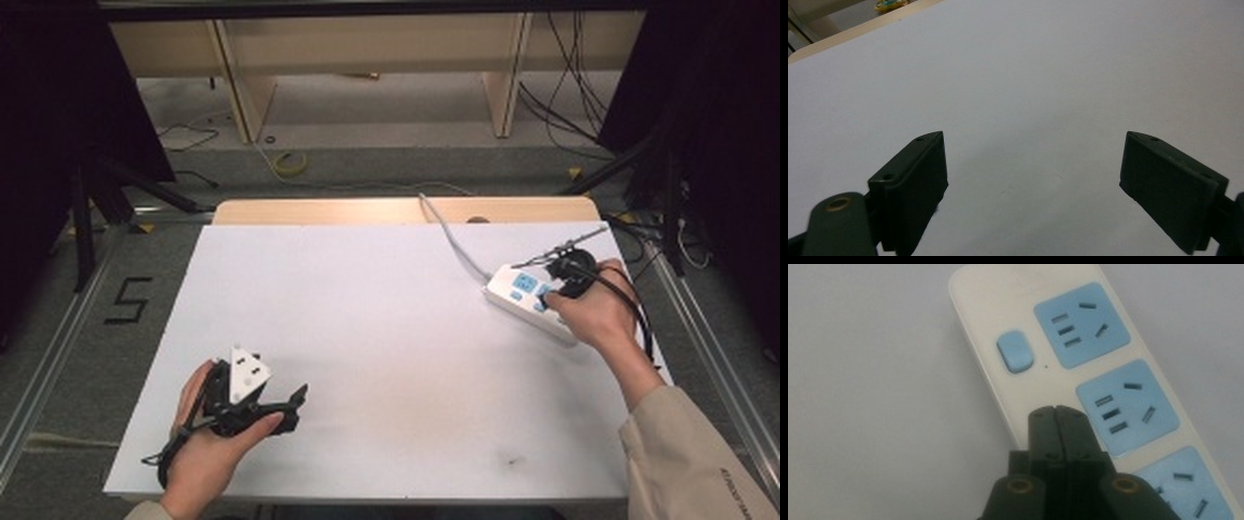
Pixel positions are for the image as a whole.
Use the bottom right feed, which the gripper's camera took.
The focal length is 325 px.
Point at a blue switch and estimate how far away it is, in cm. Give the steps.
Location: (1013, 351)
Opposite edges: (1006, 332), (1024, 370)
Size in pixels = √((1024 − 1006)² + (370 − 332)²) = 42 px
Real size ≈ 1.9 cm
Depth = focal length × real size / size in pixels = 325 × 1.9 / 42 = 14.7 cm
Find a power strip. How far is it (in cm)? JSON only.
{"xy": [1098, 382], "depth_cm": 13.8}
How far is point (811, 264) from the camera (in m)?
0.18
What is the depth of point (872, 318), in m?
0.17
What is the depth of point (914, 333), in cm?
17.4
